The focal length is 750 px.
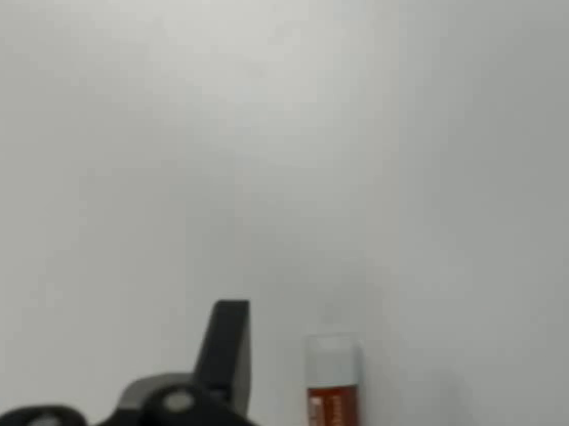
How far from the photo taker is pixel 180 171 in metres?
0.280

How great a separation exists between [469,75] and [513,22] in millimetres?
27

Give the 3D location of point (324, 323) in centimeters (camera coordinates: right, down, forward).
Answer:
(1.4, 4.0, 26.9)

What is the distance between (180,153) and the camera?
281 mm

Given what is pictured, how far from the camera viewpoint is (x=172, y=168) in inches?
11.04

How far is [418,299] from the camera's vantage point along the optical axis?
0.879 feet

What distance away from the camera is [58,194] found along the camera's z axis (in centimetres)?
28.1

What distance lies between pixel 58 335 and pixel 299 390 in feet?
0.293

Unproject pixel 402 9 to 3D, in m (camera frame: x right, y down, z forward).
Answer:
(0.044, -0.076, 0.285)

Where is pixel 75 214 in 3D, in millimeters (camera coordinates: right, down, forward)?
(-77, 1, 280)

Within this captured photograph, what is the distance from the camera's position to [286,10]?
0.287m

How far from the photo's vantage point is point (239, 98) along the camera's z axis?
11.15 inches

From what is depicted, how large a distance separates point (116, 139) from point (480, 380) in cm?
15.9

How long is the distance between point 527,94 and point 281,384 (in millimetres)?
139

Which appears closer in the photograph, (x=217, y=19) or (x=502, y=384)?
(x=502, y=384)

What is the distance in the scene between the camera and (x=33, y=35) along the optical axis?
0.291m

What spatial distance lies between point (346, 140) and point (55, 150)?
0.108m

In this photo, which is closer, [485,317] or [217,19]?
[485,317]

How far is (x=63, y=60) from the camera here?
0.289 m

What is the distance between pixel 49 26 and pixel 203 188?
0.284 feet
